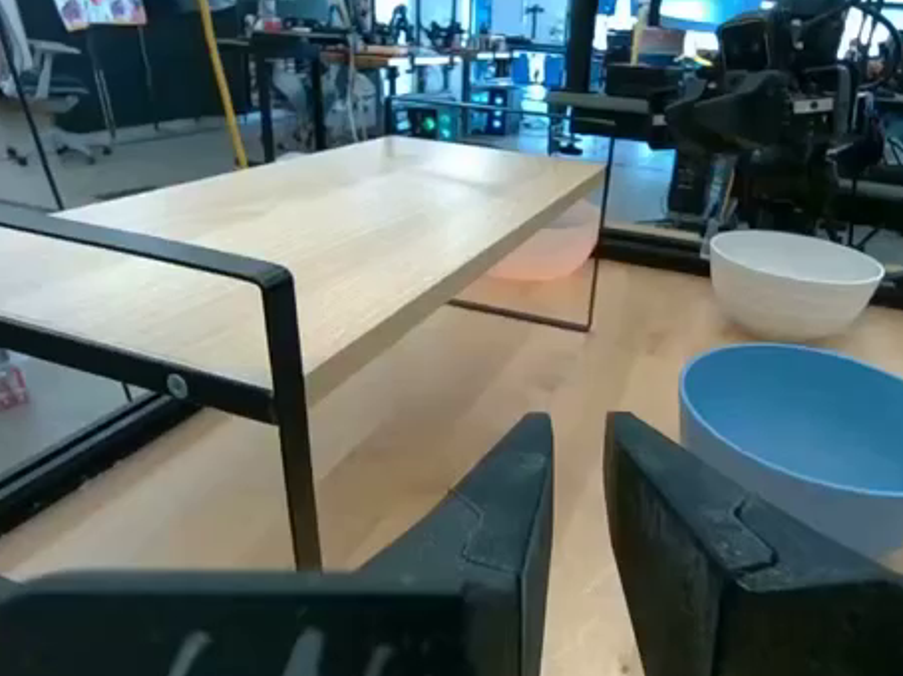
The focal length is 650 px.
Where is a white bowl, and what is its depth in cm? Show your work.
Position in the image: (794, 281)
Edge pixels: (713, 278), (871, 297)
Size in pixels = sqrt((871 - 713)^2 + (297 - 278)^2) = 159 px
Physical size: about 13.4 cm
Distance = focal length * physical size / size in pixels = 650 * 13.4 / 159 = 54.8 cm
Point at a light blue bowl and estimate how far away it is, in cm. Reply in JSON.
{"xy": [840, 442], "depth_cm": 39.7}
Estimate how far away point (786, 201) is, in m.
0.693
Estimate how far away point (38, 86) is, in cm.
456.6
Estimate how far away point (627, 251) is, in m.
0.769
